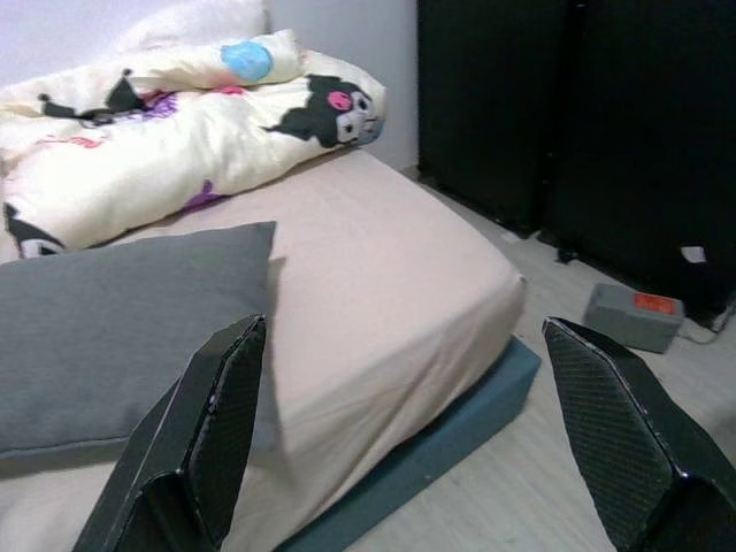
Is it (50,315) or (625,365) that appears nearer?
(625,365)

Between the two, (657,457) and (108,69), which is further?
(108,69)

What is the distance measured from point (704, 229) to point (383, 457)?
31.64 inches

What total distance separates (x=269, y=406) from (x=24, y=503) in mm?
245

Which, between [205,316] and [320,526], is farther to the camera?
[320,526]

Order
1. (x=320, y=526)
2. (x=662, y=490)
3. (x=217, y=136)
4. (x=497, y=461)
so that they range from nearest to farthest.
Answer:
(x=662, y=490), (x=320, y=526), (x=217, y=136), (x=497, y=461)

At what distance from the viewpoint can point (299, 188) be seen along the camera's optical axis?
2.721 feet

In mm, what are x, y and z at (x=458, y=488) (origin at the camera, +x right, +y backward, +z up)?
(166, -860, -400)

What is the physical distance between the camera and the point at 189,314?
46.1 centimetres

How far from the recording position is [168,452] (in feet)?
0.223

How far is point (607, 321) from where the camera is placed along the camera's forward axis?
40.29 inches

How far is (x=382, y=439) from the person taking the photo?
60.6 cm

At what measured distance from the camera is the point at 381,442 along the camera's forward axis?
60.7 cm

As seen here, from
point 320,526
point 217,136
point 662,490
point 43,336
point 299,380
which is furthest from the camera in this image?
point 217,136

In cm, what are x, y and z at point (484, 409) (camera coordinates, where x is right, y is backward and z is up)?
(19.5, -78.1, -23.1)

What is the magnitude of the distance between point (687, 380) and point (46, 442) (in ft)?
3.659

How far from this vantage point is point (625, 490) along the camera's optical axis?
0.078 metres

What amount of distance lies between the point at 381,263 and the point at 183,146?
1.208ft

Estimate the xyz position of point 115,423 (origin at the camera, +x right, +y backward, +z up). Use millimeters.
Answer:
(-227, -415, -136)

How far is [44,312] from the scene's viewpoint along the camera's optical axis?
460 millimetres

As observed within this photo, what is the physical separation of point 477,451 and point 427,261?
44.3 centimetres

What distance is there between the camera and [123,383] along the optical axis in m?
0.421

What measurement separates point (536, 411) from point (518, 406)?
9.1cm
